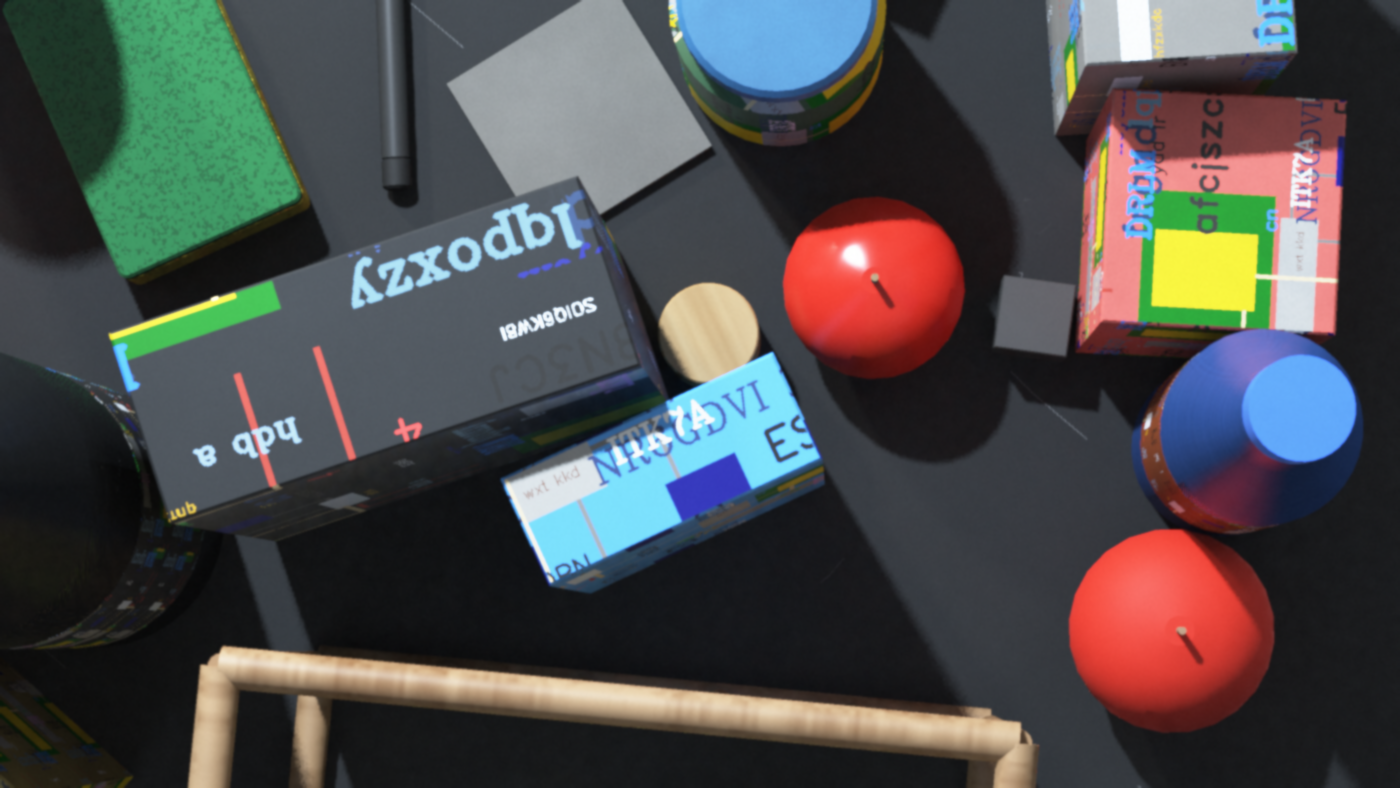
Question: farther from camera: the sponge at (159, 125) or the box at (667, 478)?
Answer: sponge

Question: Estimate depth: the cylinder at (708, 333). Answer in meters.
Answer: 1.27

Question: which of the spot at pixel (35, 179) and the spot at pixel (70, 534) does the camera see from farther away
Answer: spot at pixel (35, 179)

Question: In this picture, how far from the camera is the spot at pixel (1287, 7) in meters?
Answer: 1.14

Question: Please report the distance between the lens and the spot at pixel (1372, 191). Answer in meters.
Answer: 1.30

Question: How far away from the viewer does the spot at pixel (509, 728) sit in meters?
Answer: 1.30

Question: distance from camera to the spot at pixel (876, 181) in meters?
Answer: 1.30

